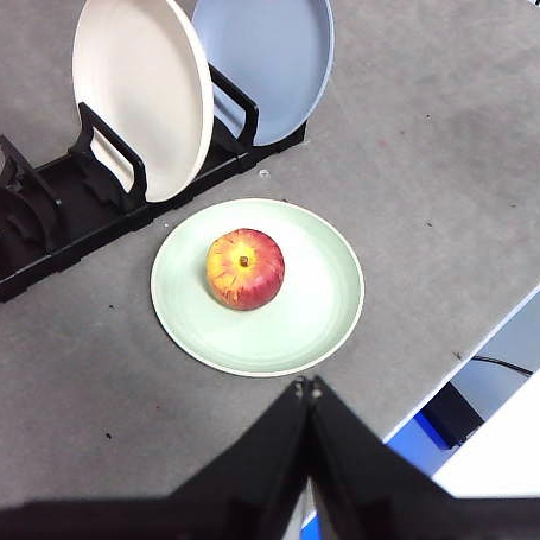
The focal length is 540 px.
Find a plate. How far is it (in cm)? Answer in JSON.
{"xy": [311, 309], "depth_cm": 52.1}
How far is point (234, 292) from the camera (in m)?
0.47
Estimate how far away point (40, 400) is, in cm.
44.8
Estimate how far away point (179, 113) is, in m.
0.51
